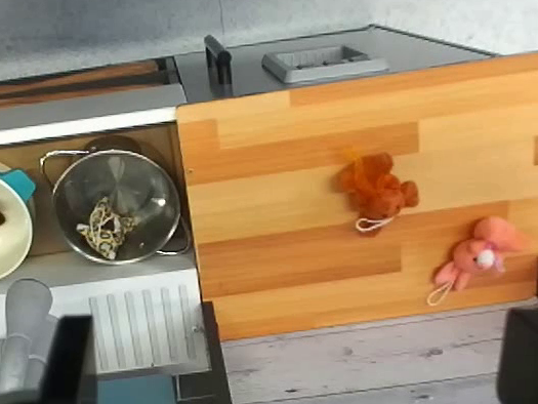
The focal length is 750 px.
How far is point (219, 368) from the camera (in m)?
0.619
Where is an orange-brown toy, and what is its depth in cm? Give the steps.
Position in the image: (375, 188)
Opposite edges: (354, 160), (393, 219)
Apparent span = √((393 - 354)² + (219 - 160)²) = 71 px
Physical span ≈ 6.4 cm
Depth = focal length · physical span / apparent span = 750 · 6.4 / 71 = 67.6 cm
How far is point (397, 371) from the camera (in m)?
0.678
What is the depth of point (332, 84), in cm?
67.7
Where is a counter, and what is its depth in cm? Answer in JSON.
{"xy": [282, 283], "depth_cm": 73.9}
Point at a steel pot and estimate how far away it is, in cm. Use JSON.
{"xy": [149, 195], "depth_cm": 76.7}
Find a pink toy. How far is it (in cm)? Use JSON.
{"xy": [480, 253], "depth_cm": 70.9}
